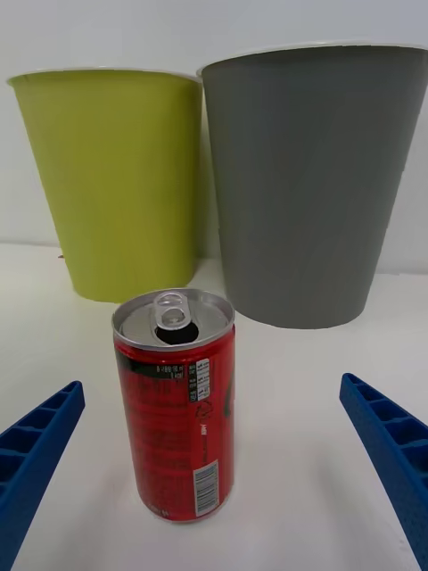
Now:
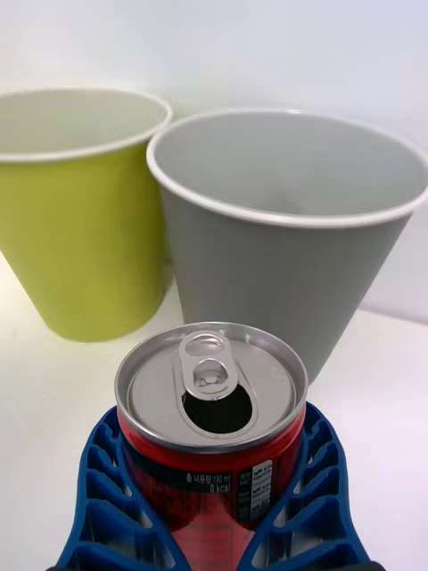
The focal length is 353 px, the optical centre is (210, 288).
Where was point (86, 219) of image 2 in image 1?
[140, 137]
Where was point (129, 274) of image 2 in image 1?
[170, 214]
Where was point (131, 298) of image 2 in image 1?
[169, 246]
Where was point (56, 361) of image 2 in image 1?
[92, 313]
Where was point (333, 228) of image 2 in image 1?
[369, 44]
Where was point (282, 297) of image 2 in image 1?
[329, 145]
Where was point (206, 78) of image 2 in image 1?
hidden
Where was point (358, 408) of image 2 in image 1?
[412, 325]
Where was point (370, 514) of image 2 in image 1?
out of view
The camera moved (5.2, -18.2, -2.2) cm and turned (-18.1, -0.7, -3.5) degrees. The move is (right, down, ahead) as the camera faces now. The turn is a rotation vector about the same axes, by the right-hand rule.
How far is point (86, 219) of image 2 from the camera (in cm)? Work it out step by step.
Same point in image 1: (140, 137)
Lens distortion: small
Corrected for the turn = (140, 137) rotated by (18.1, 0.7, 3.5) degrees = (145, -26)
Parallax in y = -26 - 219 = -245 px
Pixels from centre = -26 - 288 = -314 px
Depth = (focal length · move down - pixels from centre · move ahead) / parallax = (353 · (-18.2) - (-314) · (-2.2)) / (-245) = (-6424.6 - 690.8) / (-245) = -7115.4 / (-245) = 29.0 cm
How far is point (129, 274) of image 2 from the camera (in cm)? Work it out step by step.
Same point in image 1: (170, 214)
Lens distortion: small
Corrected for the turn = (170, 214) rotated by (18.1, 0.7, 3.5) degrees = (178, 82)
Parallax in y = 82 - 274 = -192 px
Pixels from centre = 82 - 288 = -206 px
Depth = (focal length · move down - pixels from centre · move ahead) / parallax = (353 · (-18.2) - (-206) · (-2.2)) / (-192) = (-6424.6 - 453.2) / (-192) = -6877.8 / (-192) = 35.8 cm
